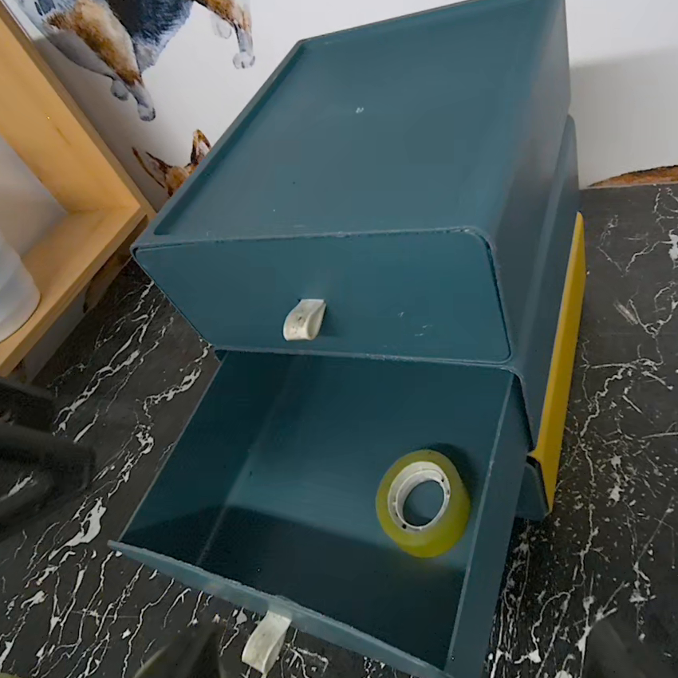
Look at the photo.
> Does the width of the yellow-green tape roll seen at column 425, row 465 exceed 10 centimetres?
no
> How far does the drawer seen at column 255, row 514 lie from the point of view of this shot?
That's 33 centimetres.
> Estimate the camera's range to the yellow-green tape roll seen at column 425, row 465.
The depth is 29 centimetres.
